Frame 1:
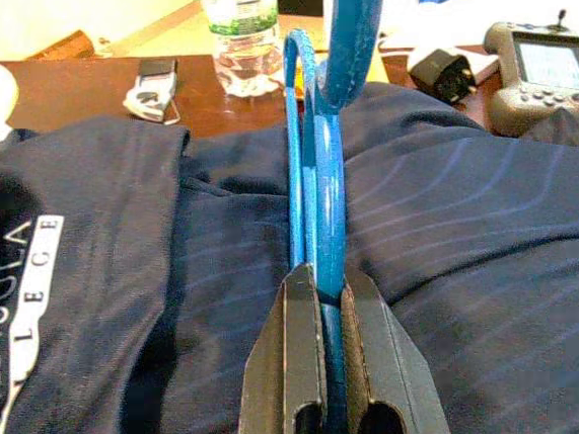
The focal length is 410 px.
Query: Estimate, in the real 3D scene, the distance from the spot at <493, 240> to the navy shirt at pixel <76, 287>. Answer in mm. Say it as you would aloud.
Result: One hundred sixty-three millimetres
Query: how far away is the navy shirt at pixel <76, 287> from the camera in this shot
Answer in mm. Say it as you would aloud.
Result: One hundred fifty-nine millimetres
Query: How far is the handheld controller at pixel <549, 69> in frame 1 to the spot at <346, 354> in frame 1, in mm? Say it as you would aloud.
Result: Four hundred seventeen millimetres
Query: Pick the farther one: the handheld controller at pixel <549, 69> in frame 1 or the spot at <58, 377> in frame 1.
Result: The handheld controller at pixel <549, 69> in frame 1
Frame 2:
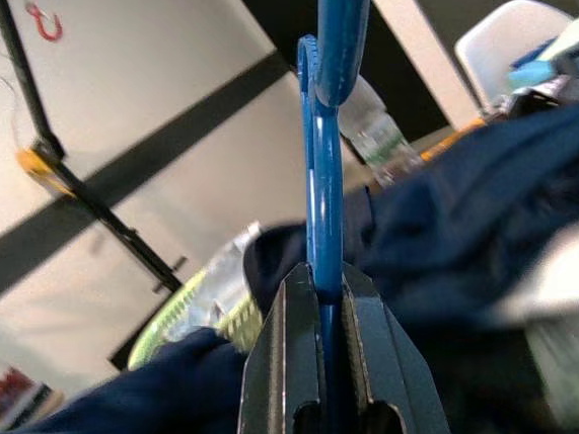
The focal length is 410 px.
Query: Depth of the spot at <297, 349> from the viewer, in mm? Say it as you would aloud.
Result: Seventy-two millimetres
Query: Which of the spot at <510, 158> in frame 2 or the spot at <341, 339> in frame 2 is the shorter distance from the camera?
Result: The spot at <341, 339> in frame 2
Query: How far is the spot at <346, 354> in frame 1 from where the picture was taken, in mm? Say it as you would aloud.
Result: Seventy-nine millimetres
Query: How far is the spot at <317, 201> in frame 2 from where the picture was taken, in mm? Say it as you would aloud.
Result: Eighty-eight millimetres
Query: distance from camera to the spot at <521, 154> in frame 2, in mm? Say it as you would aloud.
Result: Two hundred twenty-two millimetres
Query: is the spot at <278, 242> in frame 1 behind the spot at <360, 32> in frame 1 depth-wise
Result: Yep
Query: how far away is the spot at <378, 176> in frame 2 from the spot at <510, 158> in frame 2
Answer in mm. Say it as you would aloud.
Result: Three hundred eighty-nine millimetres
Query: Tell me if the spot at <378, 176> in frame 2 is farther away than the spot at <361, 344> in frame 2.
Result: Yep
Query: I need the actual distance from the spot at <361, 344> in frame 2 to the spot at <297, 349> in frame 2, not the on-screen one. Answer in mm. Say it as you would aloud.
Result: Eleven millimetres
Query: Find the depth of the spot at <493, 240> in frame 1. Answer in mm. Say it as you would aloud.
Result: One hundred sixty millimetres
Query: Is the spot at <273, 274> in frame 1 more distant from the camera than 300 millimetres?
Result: Nope
